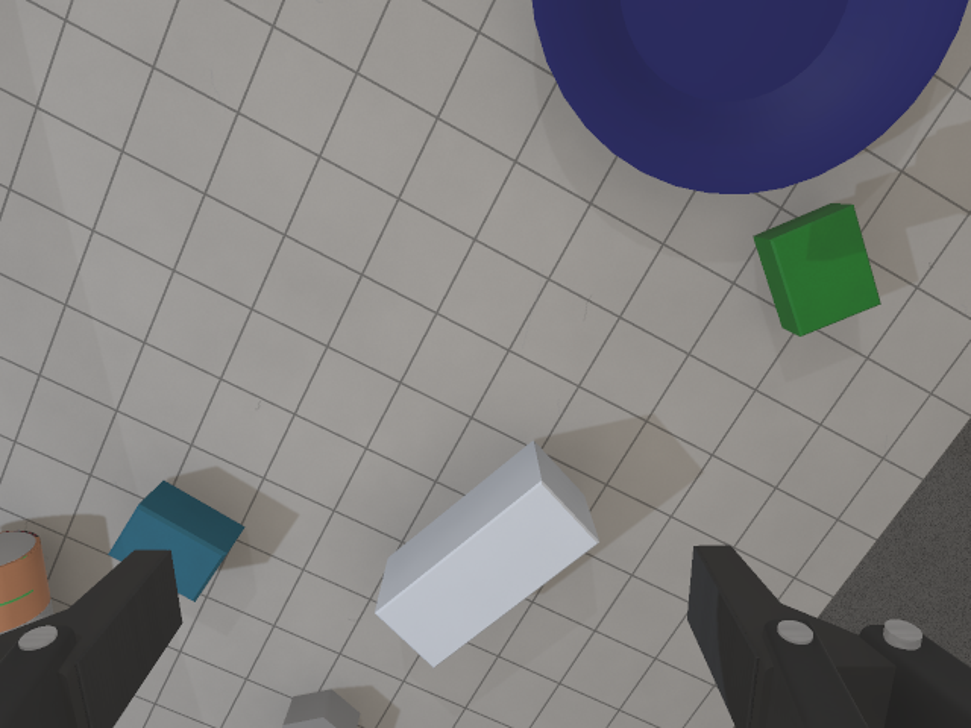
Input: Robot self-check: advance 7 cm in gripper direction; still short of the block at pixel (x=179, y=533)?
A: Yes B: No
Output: A
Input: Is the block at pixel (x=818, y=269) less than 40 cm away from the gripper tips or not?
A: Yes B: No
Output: A
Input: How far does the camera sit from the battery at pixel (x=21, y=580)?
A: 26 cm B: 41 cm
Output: A
